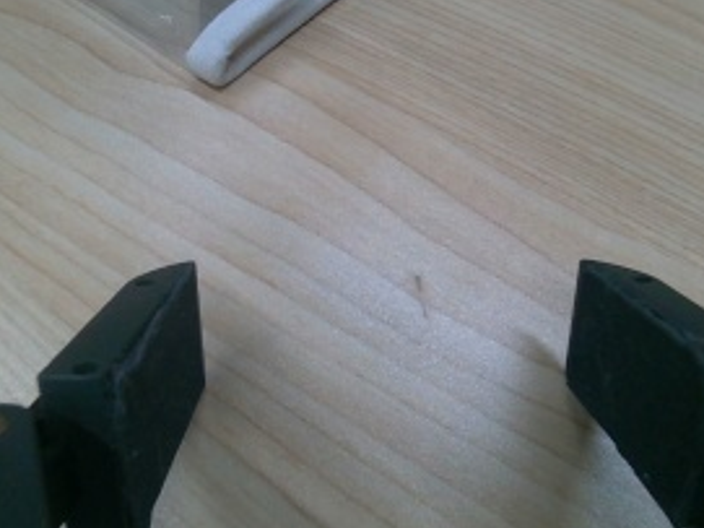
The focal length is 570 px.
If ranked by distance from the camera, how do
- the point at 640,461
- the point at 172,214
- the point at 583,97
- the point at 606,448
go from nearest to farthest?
the point at 640,461
the point at 606,448
the point at 172,214
the point at 583,97

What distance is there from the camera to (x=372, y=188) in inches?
4.98

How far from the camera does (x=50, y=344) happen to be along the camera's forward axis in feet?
0.346

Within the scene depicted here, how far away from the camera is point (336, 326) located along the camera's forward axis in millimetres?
110

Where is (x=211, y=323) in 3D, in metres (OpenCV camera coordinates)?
(-0.027, 0.012, 0.109)

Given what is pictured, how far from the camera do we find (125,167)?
127 millimetres

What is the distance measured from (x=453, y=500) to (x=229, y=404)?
4.2 cm

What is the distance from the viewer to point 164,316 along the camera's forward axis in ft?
0.240

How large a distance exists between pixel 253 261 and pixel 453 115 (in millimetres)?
62

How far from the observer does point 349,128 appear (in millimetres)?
135

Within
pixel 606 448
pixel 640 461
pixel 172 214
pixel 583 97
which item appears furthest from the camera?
pixel 583 97

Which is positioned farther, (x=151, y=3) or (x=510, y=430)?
(x=151, y=3)

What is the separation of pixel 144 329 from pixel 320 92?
0.297ft

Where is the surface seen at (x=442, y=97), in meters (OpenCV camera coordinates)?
(0.023, -0.042, 0.142)

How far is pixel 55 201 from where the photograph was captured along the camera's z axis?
0.121 metres

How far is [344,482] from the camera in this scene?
0.096m

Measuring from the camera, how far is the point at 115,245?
4.60 inches

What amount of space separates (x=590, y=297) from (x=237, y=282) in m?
0.065

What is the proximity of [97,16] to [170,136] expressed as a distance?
0.167 ft

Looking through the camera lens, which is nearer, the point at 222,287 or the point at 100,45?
the point at 222,287

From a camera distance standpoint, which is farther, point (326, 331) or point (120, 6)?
point (120, 6)

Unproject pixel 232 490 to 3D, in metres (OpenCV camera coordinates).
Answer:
(-0.020, 0.038, 0.094)

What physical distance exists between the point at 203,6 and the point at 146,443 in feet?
0.413
